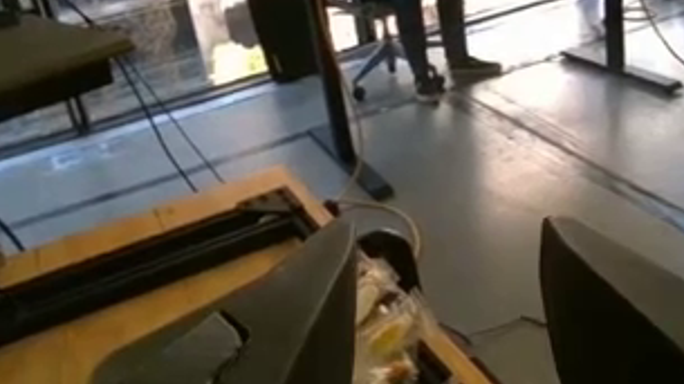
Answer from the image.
Give me the difference in range between the spot at pixel (507, 104) and the spot at pixel (662, 254), the first being farther.
Around 45.7 in
what is distance between the spot at pixel (377, 257) and the spot at pixel (507, 104)
Around 103.8 in
camera to the spot at pixel (135, 311) distance pls
Around 27.8 in
I'd like the distance from the camera to the spot at pixel (377, 257).
Around 26.7 in
Is it the case that the spot at pixel (629, 43) is closer to the camera than the spot at pixel (25, 331)? Yes or no?
No
How far off is the spot at pixel (93, 43) from whoever took this picture?
Around 44.2 in
